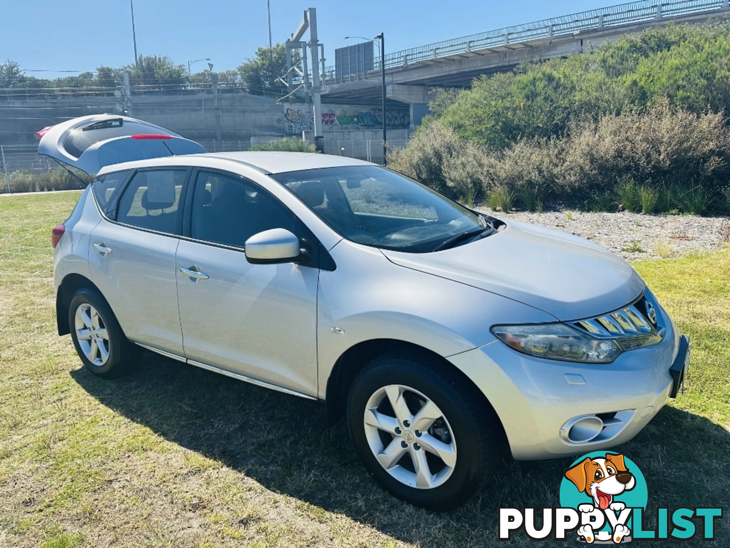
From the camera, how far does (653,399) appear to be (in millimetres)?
2543

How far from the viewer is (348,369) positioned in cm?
301

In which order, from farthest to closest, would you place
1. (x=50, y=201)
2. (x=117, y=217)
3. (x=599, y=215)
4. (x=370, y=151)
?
1. (x=370, y=151)
2. (x=50, y=201)
3. (x=599, y=215)
4. (x=117, y=217)

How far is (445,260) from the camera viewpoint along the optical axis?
2906 mm

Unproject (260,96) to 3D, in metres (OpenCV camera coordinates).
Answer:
(-11.01, -18.69, 61.03)

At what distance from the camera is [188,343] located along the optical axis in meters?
3.67

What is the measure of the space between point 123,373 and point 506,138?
14344mm

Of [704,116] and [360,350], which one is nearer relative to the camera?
[360,350]

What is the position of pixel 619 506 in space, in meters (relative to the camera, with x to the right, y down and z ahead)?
(1.19, 1.08, 2.70)

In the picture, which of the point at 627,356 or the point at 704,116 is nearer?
the point at 627,356

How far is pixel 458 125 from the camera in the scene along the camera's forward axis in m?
19.1

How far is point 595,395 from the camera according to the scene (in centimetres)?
242

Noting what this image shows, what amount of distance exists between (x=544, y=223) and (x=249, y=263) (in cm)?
861

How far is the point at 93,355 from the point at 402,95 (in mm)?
56626

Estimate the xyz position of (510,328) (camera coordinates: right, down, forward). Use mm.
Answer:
(625, 235, 2488)

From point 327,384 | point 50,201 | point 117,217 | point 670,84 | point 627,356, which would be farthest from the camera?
point 50,201

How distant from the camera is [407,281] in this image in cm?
277

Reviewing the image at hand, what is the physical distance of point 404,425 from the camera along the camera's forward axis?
2.72m

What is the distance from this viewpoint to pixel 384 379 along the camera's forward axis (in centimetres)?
271

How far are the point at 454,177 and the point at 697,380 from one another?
10784 millimetres

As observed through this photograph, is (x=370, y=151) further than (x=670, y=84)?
Yes

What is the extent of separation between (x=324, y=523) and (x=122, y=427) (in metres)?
1.70

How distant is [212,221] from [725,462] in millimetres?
3201
